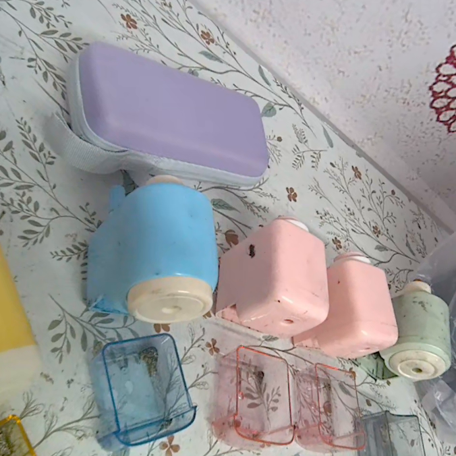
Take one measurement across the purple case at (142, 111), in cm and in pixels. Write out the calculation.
Actual size ≈ 15.2 cm
Endpoints: (69, 104), (262, 123)
Size in pixels = √((262 − 69)² + (123 − 104)²) = 194 px
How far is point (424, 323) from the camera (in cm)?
39.5
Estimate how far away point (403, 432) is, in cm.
44.2
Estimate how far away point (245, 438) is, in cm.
32.2
